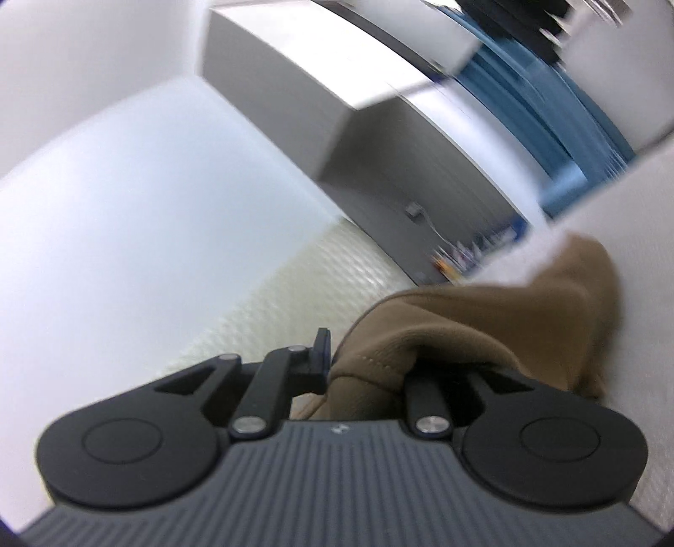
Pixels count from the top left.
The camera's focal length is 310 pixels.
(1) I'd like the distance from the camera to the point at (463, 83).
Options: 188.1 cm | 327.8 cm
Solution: 188.1 cm
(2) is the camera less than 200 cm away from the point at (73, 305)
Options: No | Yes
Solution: Yes
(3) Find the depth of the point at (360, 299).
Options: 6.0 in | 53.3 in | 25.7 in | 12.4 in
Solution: 53.3 in
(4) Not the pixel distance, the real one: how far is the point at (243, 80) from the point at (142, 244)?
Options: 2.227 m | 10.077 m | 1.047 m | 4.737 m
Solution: 1.047 m
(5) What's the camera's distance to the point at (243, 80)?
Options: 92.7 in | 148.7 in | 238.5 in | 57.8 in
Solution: 57.8 in
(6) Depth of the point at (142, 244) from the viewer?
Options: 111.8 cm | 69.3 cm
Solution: 111.8 cm
